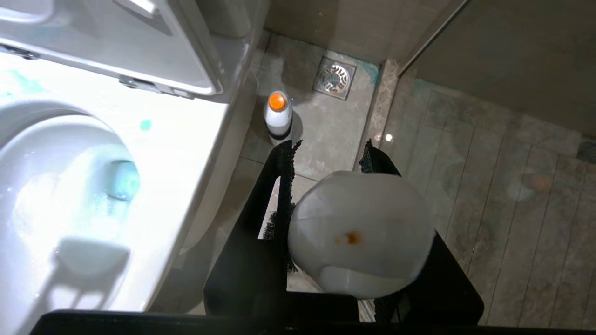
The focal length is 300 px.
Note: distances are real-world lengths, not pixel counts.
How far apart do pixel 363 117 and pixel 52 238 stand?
731mm

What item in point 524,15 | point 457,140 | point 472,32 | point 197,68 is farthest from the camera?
point 457,140

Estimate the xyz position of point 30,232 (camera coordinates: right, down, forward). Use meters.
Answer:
(-0.457, 0.109, 0.504)

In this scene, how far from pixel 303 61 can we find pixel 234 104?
1.552 ft

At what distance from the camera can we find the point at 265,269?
0.248 ft

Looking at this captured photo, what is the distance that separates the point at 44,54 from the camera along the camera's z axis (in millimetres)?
372

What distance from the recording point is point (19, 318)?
459 mm

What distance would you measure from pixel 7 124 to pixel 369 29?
26.91 inches

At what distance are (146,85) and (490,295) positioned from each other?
35.88 inches

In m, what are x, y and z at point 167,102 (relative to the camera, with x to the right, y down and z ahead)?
(-0.177, -0.087, 0.401)

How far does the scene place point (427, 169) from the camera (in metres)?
0.802

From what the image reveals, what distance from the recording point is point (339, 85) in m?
0.836

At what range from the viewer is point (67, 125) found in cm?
47.0

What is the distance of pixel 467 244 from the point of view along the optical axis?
79.0 centimetres

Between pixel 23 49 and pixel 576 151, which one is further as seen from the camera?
pixel 576 151

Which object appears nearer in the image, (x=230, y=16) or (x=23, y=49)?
(x=230, y=16)

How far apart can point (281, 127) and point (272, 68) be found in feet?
0.964

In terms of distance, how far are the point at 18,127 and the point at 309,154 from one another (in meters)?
0.581

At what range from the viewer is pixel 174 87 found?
0.369 metres

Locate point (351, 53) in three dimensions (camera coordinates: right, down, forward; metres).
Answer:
(0.138, -0.314, 0.822)

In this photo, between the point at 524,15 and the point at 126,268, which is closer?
the point at 126,268

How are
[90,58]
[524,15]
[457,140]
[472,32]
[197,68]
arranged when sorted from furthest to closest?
1. [457,140]
2. [472,32]
3. [524,15]
4. [90,58]
5. [197,68]

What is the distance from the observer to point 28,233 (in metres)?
0.501
